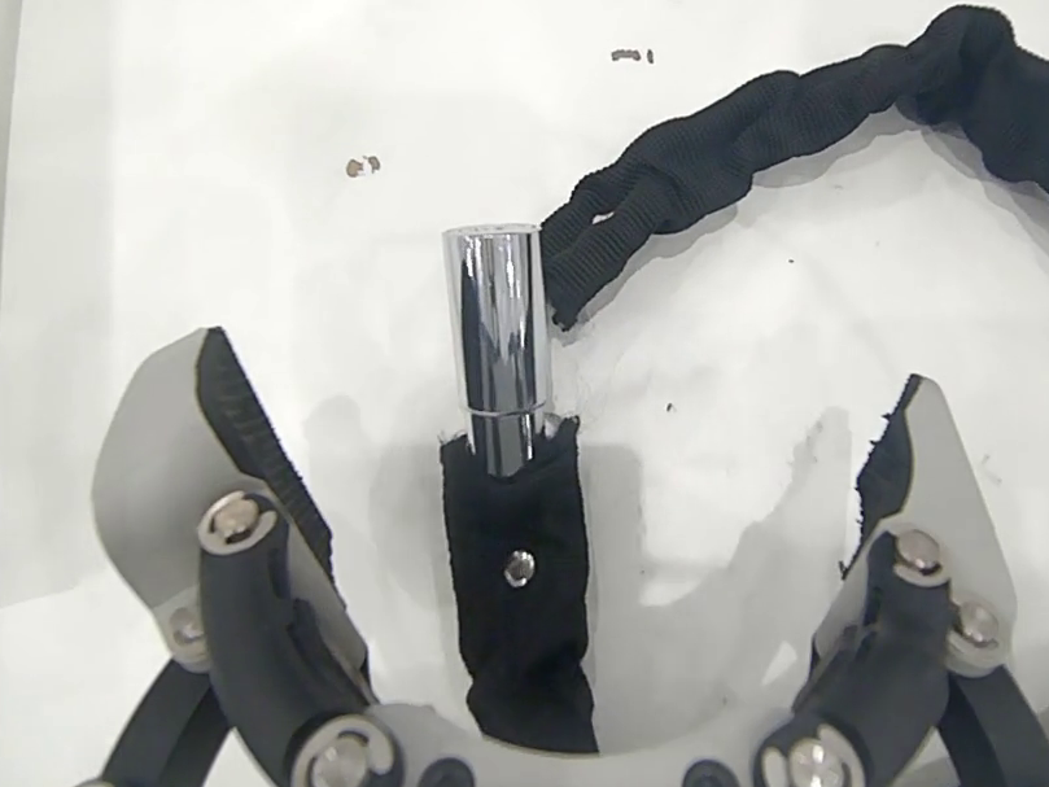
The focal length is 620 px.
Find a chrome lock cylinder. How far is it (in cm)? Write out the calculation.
Position in the image: (494, 311)
Edge pixels: (490, 226), (516, 473)
Span in pixels = sqrt((516 - 490)**2 + (473 - 226)**2) = 248 px
Actual span ~ 4.7 cm
Distance = focal length * actual span / span in pixels = 620 * 4.7 / 248 = 11.8 cm
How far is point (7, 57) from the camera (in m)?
0.180
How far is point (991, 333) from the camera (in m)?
0.149
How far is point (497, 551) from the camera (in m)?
0.122
